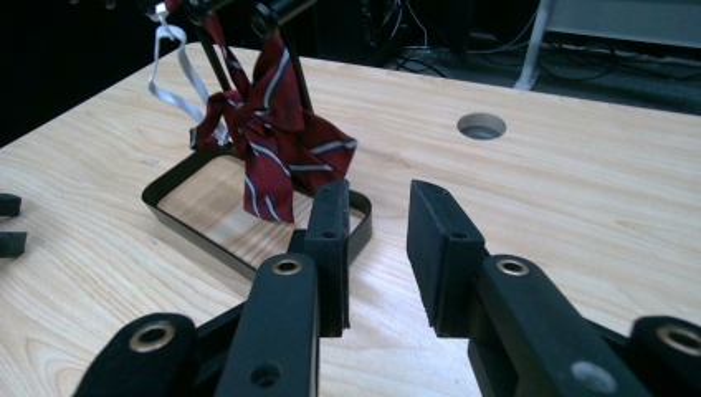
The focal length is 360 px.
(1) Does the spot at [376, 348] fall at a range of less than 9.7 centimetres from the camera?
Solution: no
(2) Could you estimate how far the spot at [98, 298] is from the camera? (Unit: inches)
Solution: roughly 11 inches
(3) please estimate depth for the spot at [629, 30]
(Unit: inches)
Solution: roughly 50 inches
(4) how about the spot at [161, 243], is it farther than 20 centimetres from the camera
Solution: yes
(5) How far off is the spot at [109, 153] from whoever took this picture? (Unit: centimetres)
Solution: roughly 43 centimetres
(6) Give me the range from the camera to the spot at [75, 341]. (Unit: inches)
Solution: roughly 10 inches
